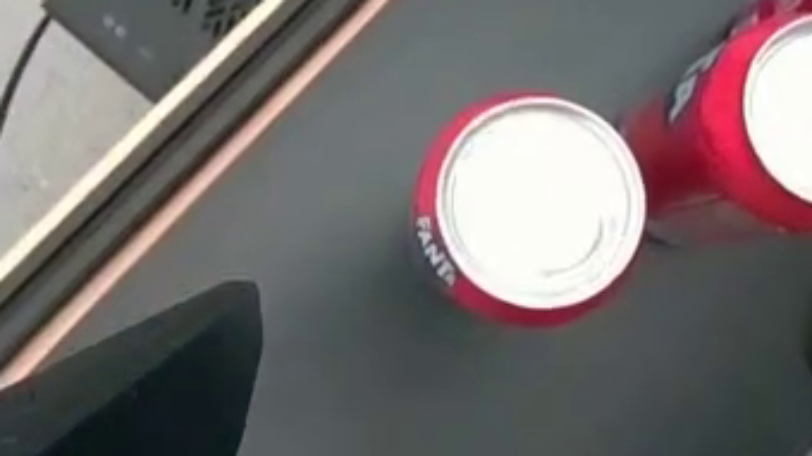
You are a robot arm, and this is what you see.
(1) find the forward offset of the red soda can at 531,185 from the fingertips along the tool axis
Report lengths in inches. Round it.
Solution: 3 in
